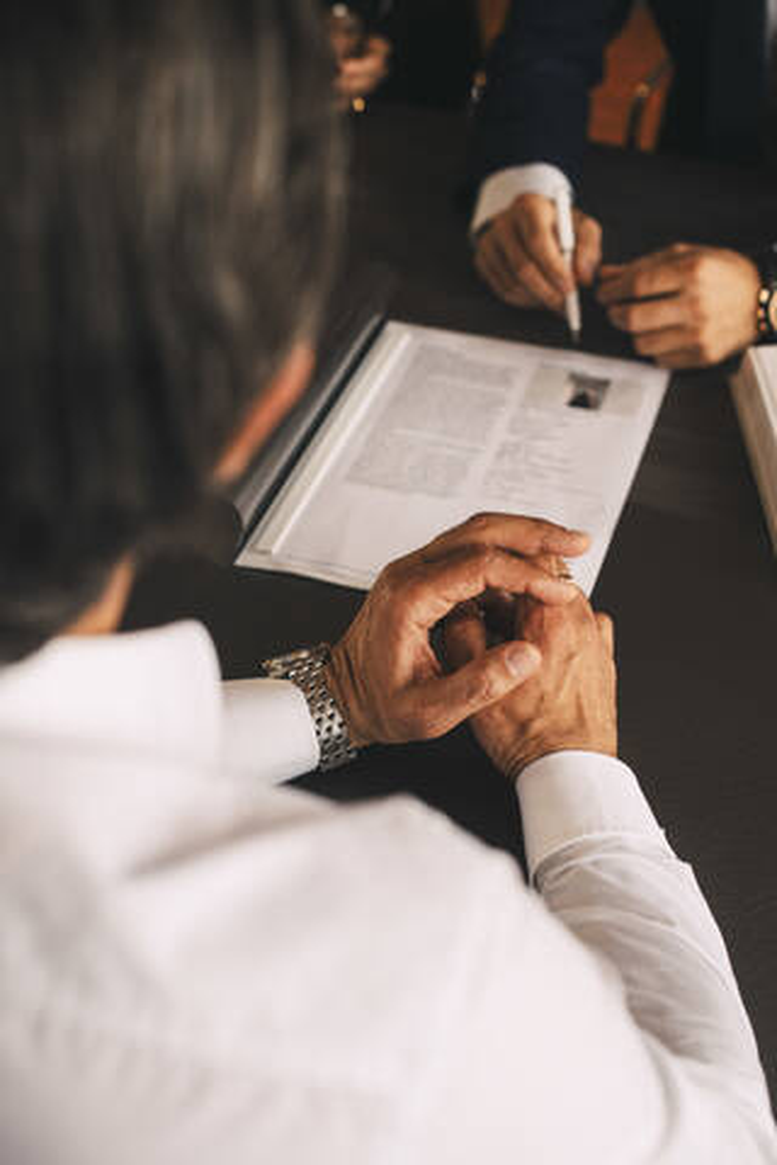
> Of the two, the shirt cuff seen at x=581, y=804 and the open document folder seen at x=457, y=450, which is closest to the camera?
shirt cuff
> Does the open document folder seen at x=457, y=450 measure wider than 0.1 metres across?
yes
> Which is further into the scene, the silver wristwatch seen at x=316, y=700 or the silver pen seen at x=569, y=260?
silver pen
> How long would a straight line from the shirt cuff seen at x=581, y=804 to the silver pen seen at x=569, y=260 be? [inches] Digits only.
18.9
